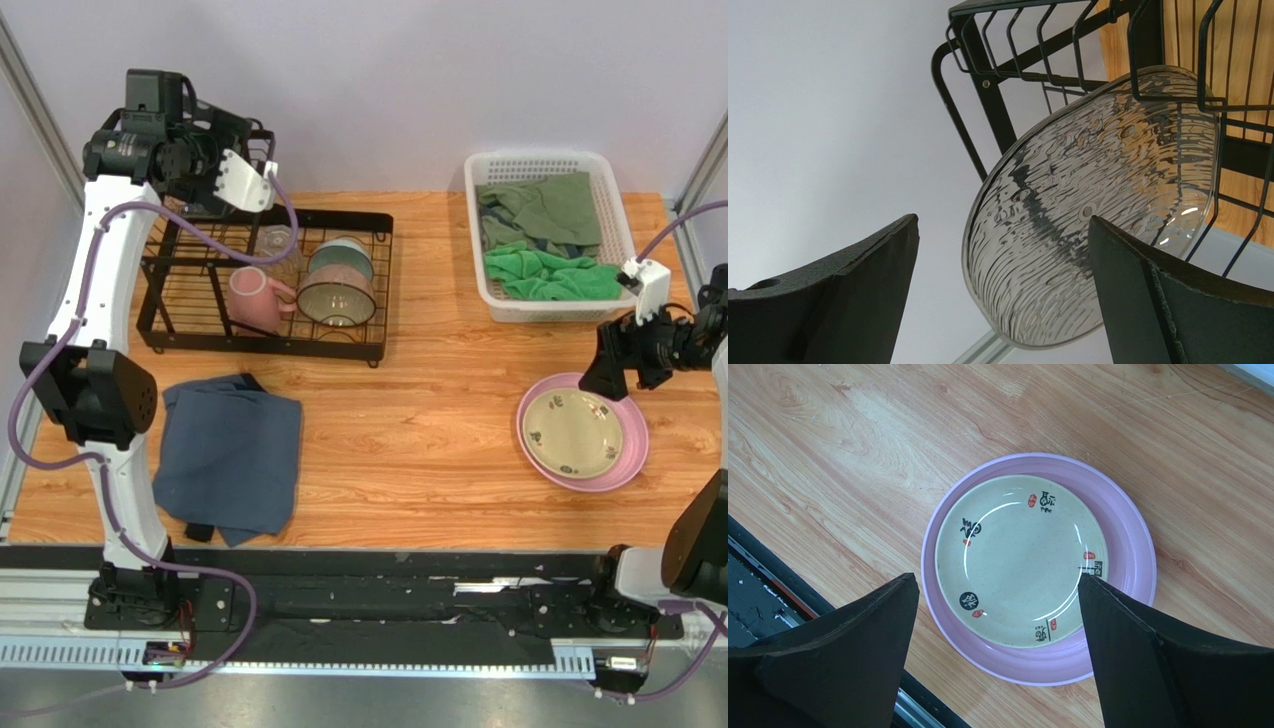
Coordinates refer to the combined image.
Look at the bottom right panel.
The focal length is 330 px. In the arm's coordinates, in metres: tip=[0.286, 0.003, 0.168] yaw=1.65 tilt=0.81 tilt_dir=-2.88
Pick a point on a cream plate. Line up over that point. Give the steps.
Cream plate: pixel (1017, 557)
Going straight down, the gripper lands at: (1031, 549)
Offset right in the image ~ -0.013 m
Offset up in the image ~ -0.008 m
Image right, in the arm's axes = (cos(yaw), sin(yaw)) = (cos(1.65), sin(1.65)) = (-0.079, 0.997)
Image up, in the arm's axes = (-sin(yaw), cos(yaw)) = (-0.997, -0.079)
Move = offset right * image right + offset up * image up = -0.013 * (-0.079, 0.997) + (-0.008) * (-0.997, -0.079) = (0.009, -0.012) m
Target = tip + move = (0.286, 0.003) + (0.009, -0.012) = (0.295, -0.009) m
Distance to move = sqrt(0.009**2 + (-0.012)**2) = 0.015 m
Lined up before the move (within 0.02 m)? 0.015 < 0.02, so yes
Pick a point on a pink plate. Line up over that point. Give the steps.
Pink plate: pixel (1131, 553)
Going straight down, the gripper lands at: (1031, 549)
Offset right in the image ~ 0.083 m
Offset up in the image ~ -0.002 m
Image right, in the arm's axes = (cos(yaw), sin(yaw)) = (cos(1.65), sin(1.65)) = (-0.079, 0.997)
Image up, in the arm's axes = (-sin(yaw), cos(yaw)) = (-0.997, -0.079)
Move = offset right * image right + offset up * image up = 0.083 * (-0.079, 0.997) + (-0.002) * (-0.997, -0.079) = (-0.005, 0.083) m
Target = tip + move = (0.286, 0.003) + (-0.005, 0.083) = (0.281, 0.086) m
Distance to move = sqrt((-0.005)**2 + 0.083**2) = 0.083 m
Lined up before the move (within 0.02 m)? 0.083 >= 0.02, so no
